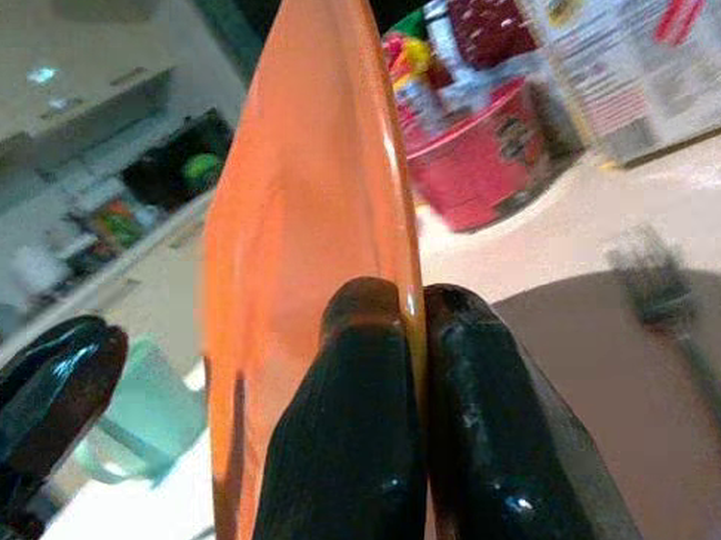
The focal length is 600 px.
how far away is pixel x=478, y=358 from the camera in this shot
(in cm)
About 7.3 centimetres
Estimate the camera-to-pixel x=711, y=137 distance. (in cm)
About 37.7 centimetres
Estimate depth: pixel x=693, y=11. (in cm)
About 34.0 centimetres
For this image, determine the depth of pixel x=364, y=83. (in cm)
About 9.5 centimetres
